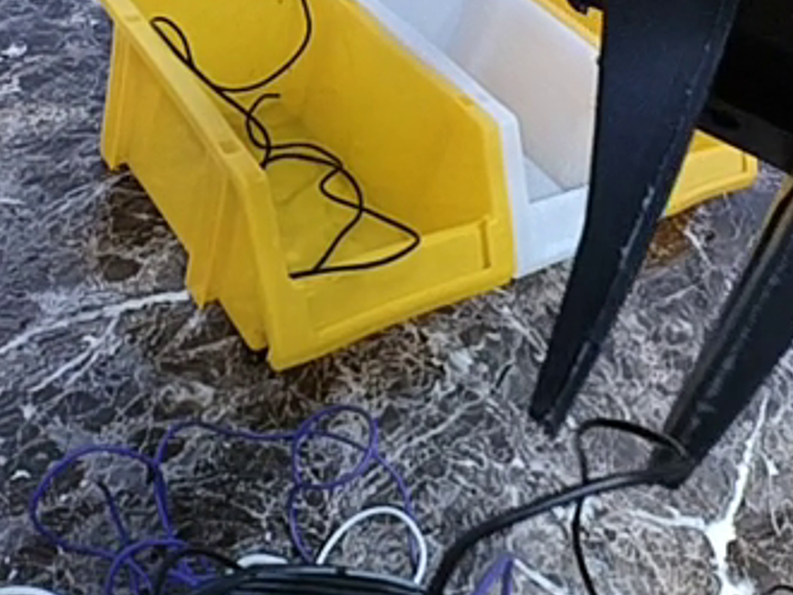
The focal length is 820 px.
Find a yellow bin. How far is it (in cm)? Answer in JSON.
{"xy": [360, 97], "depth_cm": 37.8}
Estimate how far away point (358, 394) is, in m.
0.311
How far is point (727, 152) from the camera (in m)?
0.468
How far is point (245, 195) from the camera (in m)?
0.261
